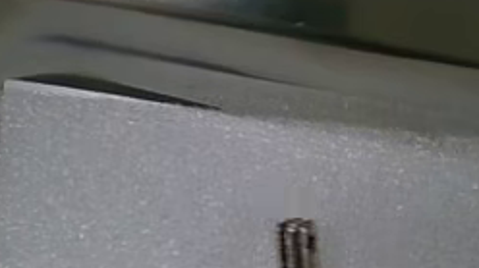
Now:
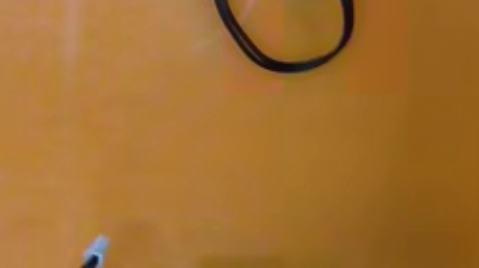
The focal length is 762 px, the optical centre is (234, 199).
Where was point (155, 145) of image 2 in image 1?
out of view
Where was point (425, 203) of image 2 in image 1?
out of view
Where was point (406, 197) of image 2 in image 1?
out of view
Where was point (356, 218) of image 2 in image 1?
out of view
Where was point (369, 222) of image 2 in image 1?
out of view
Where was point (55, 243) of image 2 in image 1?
out of view
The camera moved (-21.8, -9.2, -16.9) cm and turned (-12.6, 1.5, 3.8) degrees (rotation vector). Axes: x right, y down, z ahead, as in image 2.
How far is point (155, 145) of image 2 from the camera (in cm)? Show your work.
In image 1: out of view, so can't triangulate
Estimated depth: about 24.0 cm
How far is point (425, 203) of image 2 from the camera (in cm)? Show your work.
In image 1: out of view, so can't triangulate
Estimated depth: about 25.1 cm
